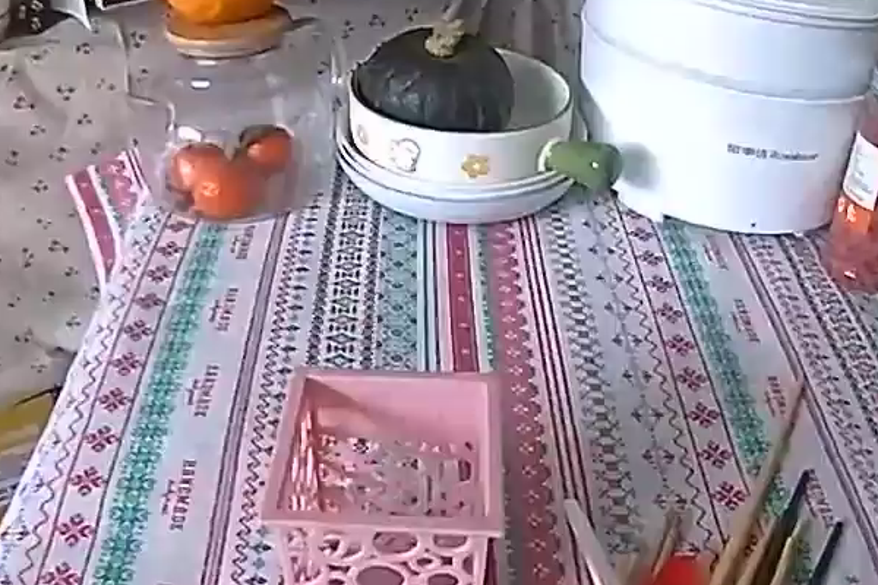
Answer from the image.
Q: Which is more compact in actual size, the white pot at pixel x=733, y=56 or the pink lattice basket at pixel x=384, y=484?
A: pink lattice basket
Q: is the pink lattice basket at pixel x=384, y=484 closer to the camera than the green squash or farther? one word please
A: closer
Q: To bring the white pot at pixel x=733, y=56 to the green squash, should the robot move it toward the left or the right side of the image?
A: left
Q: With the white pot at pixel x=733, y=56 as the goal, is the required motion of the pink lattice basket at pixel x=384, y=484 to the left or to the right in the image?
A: right
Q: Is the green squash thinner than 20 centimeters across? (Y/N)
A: Y
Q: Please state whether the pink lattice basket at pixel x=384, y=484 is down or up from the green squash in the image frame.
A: down
